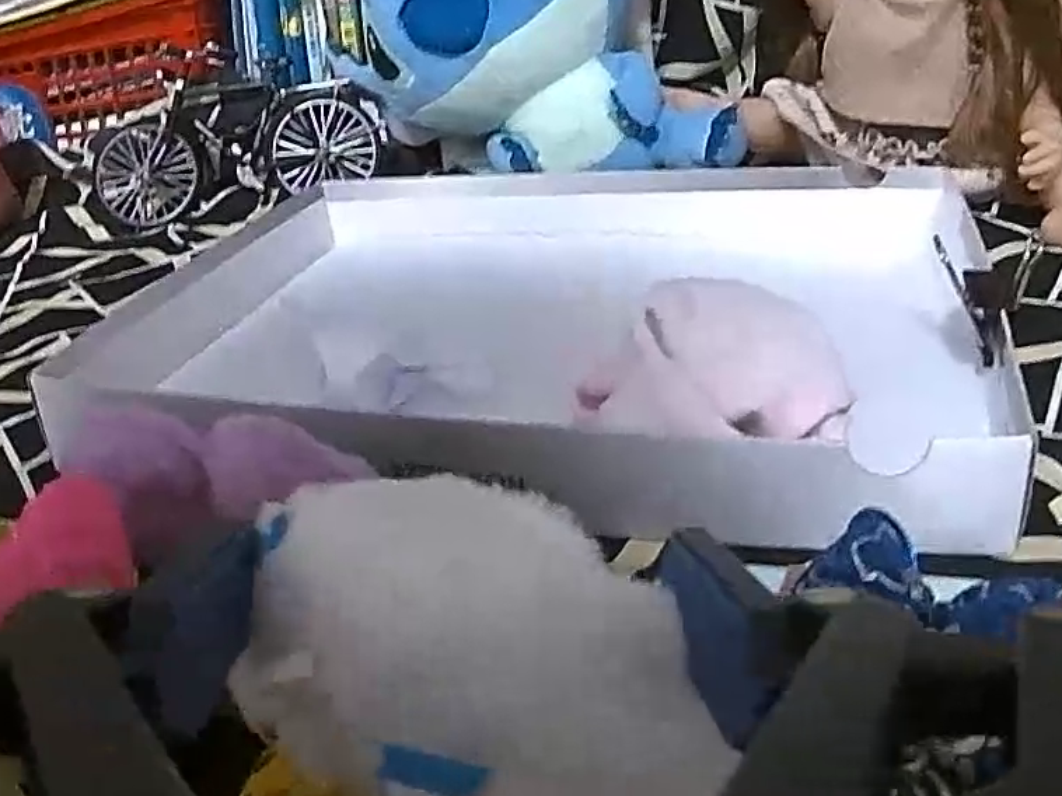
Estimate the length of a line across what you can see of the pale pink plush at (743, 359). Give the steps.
Real span ≈ 6.5 cm
Edges: (609, 354), (843, 364)
Span in the image = √((843 − 609)² + (364 − 354)²) = 234 px
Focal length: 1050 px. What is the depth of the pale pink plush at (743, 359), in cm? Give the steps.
Distance = focal length × real span / span in the image = 1050 × 6.5 / 234 = 29.2 cm
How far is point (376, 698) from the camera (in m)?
0.132
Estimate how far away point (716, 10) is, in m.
0.571
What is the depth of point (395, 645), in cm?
13.4
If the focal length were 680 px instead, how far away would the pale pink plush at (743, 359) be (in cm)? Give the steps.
Distance = focal length × real span / span in the image = 680 × 6.5 / 234 = 18.9 cm
